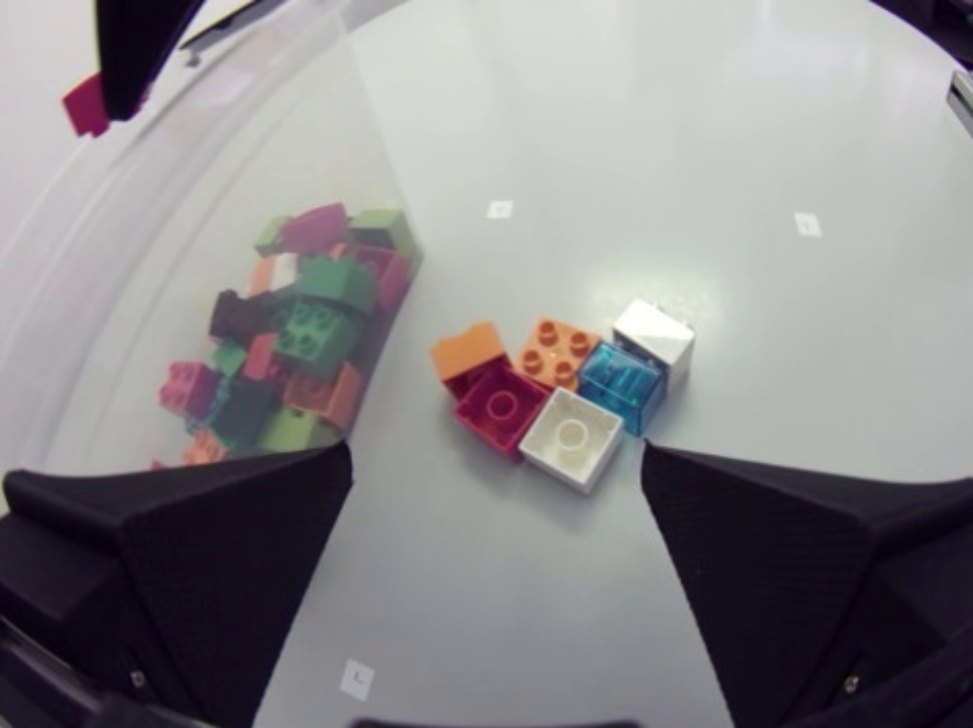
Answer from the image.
The square white plastic brick at <570, 441> measures 3.4 centimetres across.
